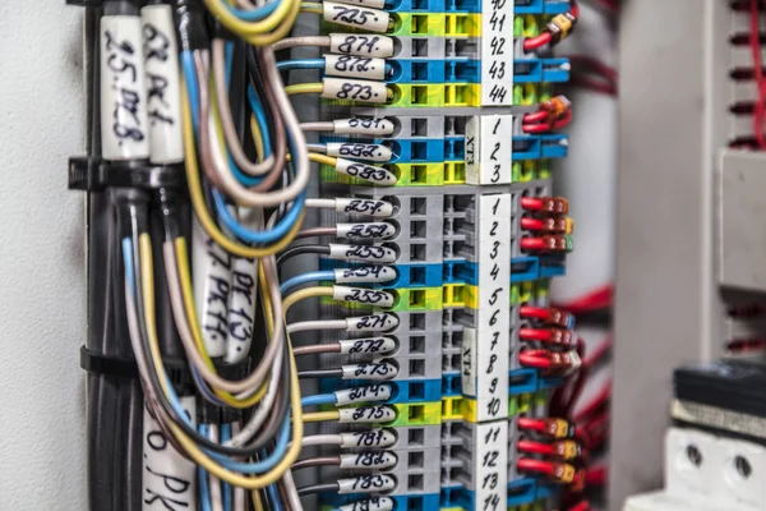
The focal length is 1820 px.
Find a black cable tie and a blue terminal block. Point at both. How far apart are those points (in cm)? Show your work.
Black cable tie: at (121, 174), depth ≈ 42.2 cm
Blue terminal block: at (396, 388), depth ≈ 47.9 cm
Offset in the image plane ≈ 8.4 cm
Depth offset = 47.9 - 42.2 = 5.7 cm
Distance = √(offset in the image plane² + depth offset²) = √(8.4² + 5.7²) = 10.2 cm
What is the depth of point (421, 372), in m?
0.481
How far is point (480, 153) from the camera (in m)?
0.478
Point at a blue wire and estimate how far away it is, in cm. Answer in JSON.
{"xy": [258, 234], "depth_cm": 41.6}
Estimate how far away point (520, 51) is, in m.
0.487
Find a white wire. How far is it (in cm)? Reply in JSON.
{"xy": [317, 325], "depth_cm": 46.6}
